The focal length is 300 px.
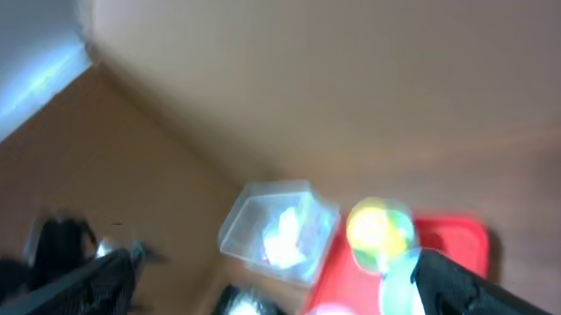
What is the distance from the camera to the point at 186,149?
1.03 meters

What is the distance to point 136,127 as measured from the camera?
952 mm

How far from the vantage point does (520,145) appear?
0.48 m

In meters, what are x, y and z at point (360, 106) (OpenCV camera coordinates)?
(0.170, -0.108, 0.630)

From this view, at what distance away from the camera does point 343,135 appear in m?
0.73

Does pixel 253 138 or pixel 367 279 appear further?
pixel 253 138

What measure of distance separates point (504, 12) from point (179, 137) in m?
0.92

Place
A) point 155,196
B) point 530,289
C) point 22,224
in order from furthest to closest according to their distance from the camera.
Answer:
point 155,196
point 22,224
point 530,289

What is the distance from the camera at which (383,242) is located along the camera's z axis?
1.510ft

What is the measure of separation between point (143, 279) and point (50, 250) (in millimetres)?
480

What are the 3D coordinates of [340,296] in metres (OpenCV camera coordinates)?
(0.111, 0.257, 0.550)

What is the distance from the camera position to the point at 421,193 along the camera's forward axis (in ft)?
1.84

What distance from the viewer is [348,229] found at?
512mm

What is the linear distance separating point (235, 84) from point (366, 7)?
1.340ft

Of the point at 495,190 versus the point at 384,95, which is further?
the point at 384,95

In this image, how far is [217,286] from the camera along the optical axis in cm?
88.8

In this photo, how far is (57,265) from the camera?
434 mm

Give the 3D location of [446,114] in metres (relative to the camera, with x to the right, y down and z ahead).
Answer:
(0.304, -0.080, 0.544)

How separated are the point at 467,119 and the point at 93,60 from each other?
1.04 m

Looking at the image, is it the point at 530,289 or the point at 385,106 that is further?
the point at 385,106

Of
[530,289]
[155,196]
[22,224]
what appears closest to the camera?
[530,289]

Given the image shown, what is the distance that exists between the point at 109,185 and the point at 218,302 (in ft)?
1.53

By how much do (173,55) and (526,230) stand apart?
0.83 meters
